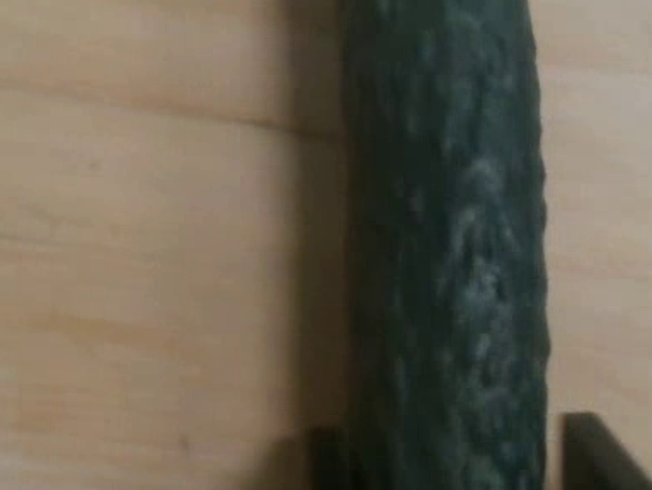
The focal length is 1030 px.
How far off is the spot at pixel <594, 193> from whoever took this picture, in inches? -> About 8.5 in.
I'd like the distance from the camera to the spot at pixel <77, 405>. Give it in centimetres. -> About 19.1 cm.
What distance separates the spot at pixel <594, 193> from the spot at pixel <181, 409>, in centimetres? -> About 9.5 cm.
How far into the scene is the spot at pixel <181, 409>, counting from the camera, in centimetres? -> About 19.4 cm.
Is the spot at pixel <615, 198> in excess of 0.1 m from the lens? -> Yes.
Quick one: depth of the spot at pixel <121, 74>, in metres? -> About 0.208 m.
